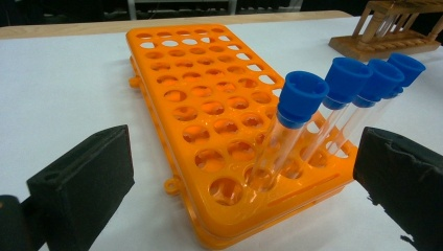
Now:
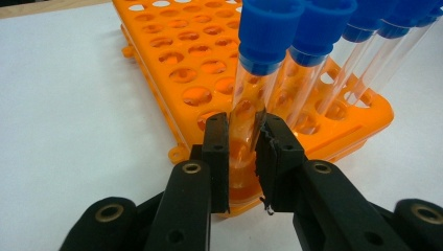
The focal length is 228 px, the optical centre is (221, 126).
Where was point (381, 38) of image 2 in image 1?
[354, 106]
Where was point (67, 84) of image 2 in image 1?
[73, 106]
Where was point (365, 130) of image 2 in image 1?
[342, 178]
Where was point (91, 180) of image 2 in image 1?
hidden
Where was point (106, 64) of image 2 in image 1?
[111, 91]
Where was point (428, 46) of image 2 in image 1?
[404, 102]
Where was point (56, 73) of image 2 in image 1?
[64, 95]
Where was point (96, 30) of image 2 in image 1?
[106, 58]
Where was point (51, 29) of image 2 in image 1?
[63, 53]
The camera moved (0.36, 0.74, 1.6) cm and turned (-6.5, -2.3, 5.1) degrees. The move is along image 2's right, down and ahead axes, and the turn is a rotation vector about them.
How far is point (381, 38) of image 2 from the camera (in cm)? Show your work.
In image 1: (354, 106)
Lens distortion: small
With the camera's turn undone = (354, 106) rotated by (6.5, 2.3, -5.1) degrees = (366, 66)
Disparity in y = 66 - 38 = 28 px
Pixels from centre = 66 - 126 = -60 px
Depth = (focal length * move down - pixels from centre * move ahead) / disparity = (228 * 0.74 - (-60) * 1.6) / 28 = (168.72 - (-96)) / 28 = 264.72 / 28 = 9.5 cm
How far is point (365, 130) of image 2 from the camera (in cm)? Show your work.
In image 1: (342, 178)
Lens distortion: small
With the camera's turn undone = (342, 178) rotated by (6.5, 2.3, -5.1) degrees = (355, 141)
Disparity in y = 141 - 130 = 11 px
Pixels from centre = 141 - 126 = 15 px
Depth = (focal length * move down - pixels from centre * move ahead) / disparity = (228 * 0.74 - 15 * 1.6) / 11 = (168.72 - 24) / 11 = 144.72 / 11 = 13.2 cm
